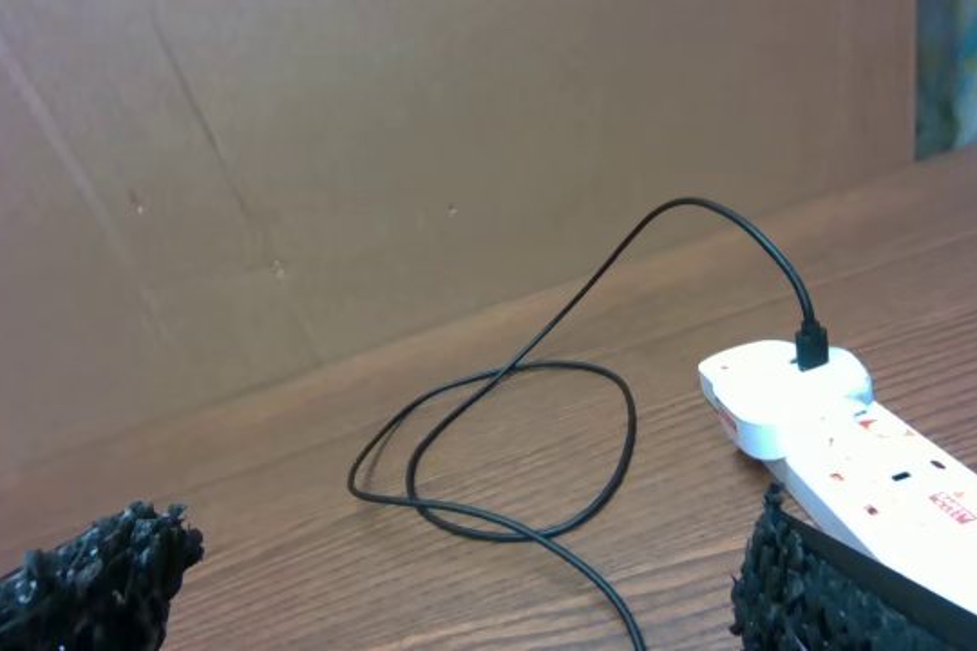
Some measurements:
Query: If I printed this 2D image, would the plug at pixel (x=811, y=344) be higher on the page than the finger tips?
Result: yes
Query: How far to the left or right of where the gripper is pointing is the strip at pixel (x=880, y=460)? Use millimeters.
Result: right 192
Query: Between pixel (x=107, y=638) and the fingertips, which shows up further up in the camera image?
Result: the fingertips
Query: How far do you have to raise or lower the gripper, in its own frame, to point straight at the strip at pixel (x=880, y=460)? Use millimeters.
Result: down 100
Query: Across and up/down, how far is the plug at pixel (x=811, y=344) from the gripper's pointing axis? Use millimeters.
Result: right 170, down 59
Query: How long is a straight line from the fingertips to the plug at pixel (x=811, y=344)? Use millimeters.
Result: 261
